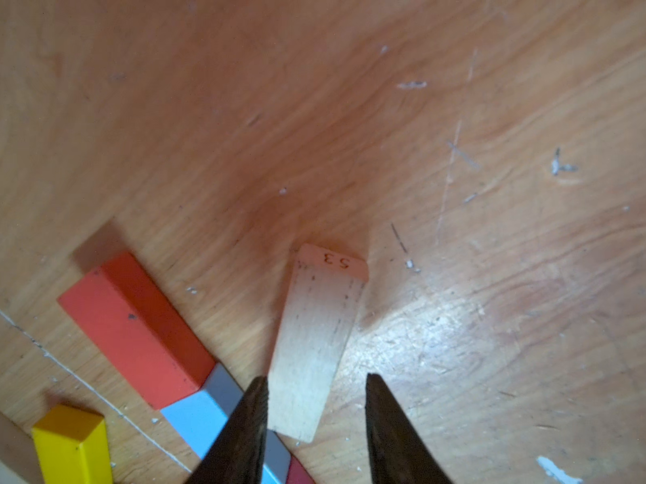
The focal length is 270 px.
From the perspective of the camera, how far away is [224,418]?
11.8cm

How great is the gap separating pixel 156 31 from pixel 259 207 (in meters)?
0.061

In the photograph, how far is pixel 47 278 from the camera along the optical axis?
0.126 meters

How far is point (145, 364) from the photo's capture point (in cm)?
11.3

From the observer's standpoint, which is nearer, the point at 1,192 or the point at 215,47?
the point at 215,47

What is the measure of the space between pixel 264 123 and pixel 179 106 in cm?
3.1

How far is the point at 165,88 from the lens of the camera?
9.0 centimetres

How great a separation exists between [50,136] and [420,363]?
0.551 ft

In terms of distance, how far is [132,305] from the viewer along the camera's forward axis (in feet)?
0.346

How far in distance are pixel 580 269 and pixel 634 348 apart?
3.6 cm

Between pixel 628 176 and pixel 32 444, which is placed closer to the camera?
pixel 628 176

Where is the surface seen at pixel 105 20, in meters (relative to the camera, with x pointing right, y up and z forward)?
(-0.071, 0.068, 0.086)

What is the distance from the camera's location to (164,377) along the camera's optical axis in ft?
0.375

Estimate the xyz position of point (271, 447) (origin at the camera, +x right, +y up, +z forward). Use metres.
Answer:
(-0.025, -0.091, 0.131)

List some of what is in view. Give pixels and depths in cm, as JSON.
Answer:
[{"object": "pale wood block", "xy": [316, 335], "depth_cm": 9.8}]

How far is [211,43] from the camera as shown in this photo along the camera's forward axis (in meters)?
0.084

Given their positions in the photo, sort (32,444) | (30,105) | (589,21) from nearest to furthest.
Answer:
1. (589,21)
2. (30,105)
3. (32,444)

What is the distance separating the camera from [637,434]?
110mm
